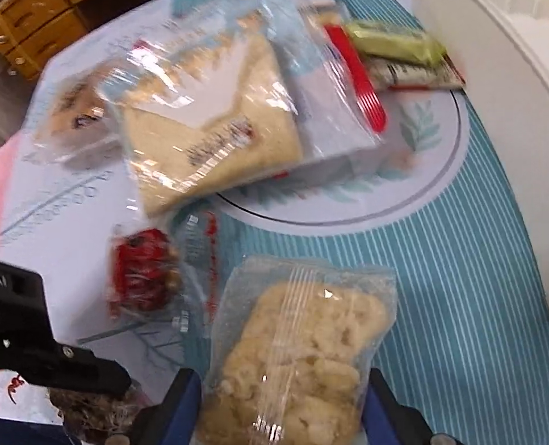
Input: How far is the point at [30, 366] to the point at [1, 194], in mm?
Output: Approx. 577mm
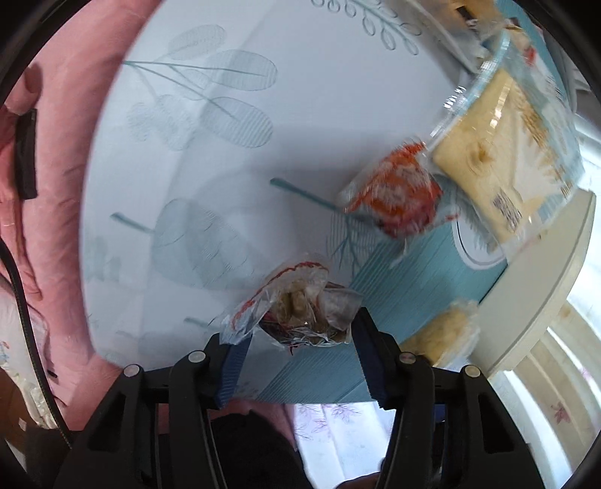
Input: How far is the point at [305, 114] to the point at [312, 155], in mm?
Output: Approx. 23mm
